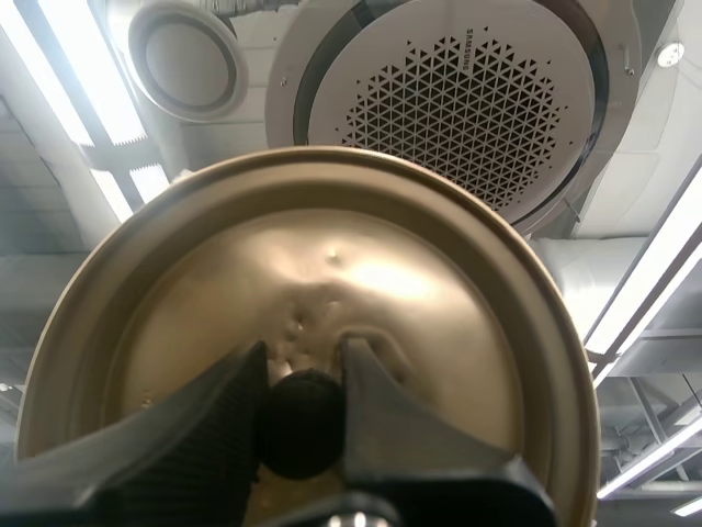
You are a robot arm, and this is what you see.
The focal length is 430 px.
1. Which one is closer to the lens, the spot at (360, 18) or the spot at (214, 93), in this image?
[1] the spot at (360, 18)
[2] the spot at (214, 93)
1
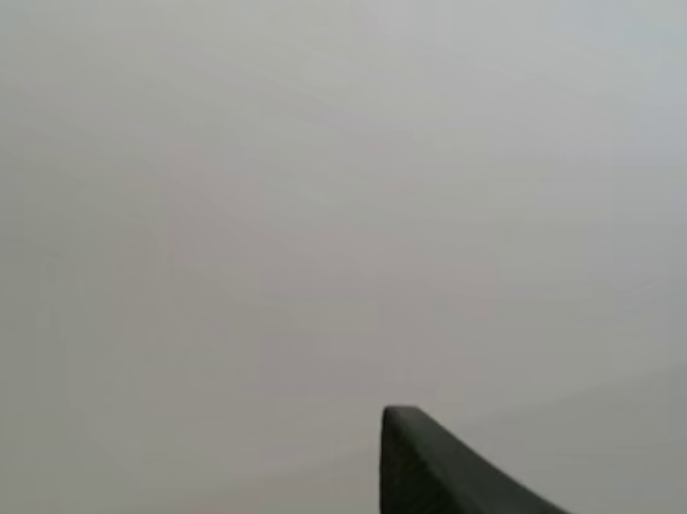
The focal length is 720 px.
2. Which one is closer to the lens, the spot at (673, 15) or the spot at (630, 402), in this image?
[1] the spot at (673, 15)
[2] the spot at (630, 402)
1
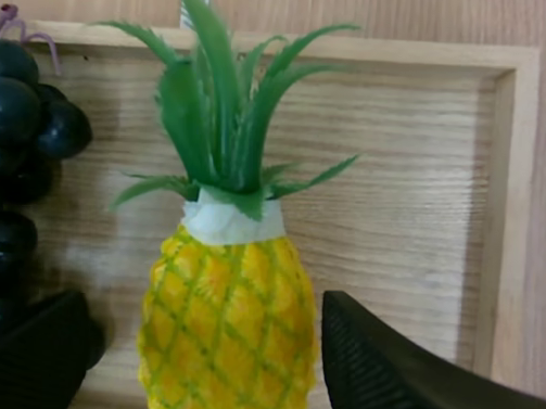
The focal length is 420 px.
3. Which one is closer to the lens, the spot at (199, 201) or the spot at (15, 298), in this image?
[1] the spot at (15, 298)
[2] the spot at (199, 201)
2
